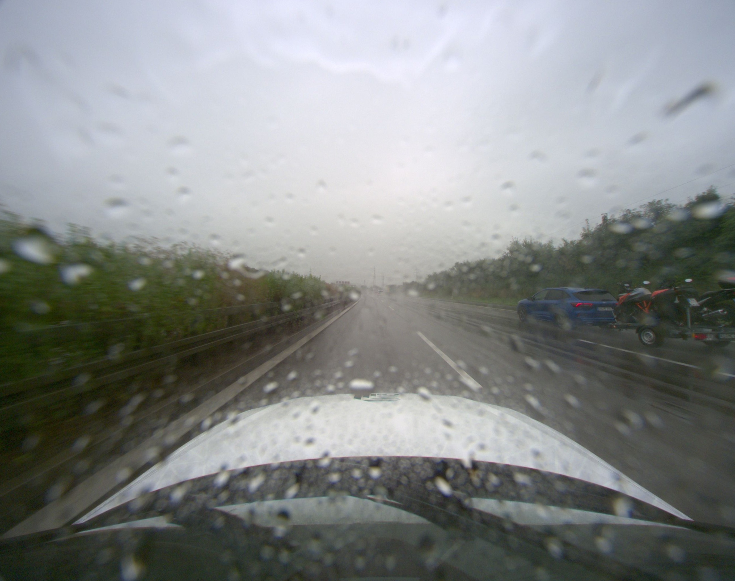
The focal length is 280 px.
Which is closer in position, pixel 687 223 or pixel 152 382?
pixel 152 382

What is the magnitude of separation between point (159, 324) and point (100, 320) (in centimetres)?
89

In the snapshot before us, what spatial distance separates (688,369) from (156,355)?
1057cm

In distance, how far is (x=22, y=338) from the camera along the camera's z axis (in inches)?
97.4

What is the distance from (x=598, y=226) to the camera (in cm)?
2750

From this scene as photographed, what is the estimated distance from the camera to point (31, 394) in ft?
8.28

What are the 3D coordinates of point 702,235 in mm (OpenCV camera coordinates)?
(20330, -3277, 16939)

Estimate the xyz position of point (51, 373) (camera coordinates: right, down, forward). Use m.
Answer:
(-3.17, 0.83, 2.71)

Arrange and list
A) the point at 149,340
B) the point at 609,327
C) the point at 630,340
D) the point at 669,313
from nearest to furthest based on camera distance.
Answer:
1. the point at 149,340
2. the point at 669,313
3. the point at 630,340
4. the point at 609,327

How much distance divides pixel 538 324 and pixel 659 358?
232 inches

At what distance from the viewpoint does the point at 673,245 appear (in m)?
18.4

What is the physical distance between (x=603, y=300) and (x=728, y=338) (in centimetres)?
322

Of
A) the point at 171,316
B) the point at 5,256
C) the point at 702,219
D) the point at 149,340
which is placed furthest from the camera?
the point at 702,219

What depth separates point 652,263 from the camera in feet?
67.2

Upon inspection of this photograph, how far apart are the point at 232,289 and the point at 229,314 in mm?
636

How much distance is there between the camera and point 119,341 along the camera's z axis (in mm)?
3429

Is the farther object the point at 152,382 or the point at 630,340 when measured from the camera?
the point at 630,340

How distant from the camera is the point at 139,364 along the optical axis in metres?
3.59

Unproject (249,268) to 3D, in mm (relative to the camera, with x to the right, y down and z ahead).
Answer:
(-4272, -693, 9499)

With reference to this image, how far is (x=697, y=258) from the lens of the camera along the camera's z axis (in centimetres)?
1758

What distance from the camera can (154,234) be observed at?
13.3 ft

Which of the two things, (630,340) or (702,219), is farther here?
(702,219)

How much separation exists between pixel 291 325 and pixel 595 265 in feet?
91.0
